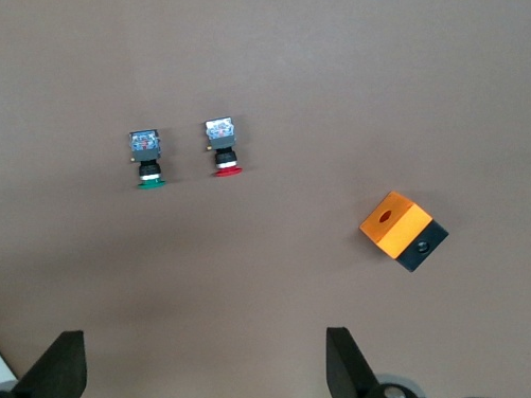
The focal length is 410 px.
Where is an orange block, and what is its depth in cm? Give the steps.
Position in the image: (396, 221)
Edges: (375, 244), (414, 203)
Apparent size = √((414 − 375)² + (244 − 203)²) = 57 px
Physical size ≈ 7.1 cm
Distance from the camera = focal length × physical size ÷ apparent size = 410 × 7.1 ÷ 57 = 51.1 cm
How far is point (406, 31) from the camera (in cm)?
54.5
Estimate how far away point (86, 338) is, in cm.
64.3
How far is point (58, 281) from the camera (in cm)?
62.0
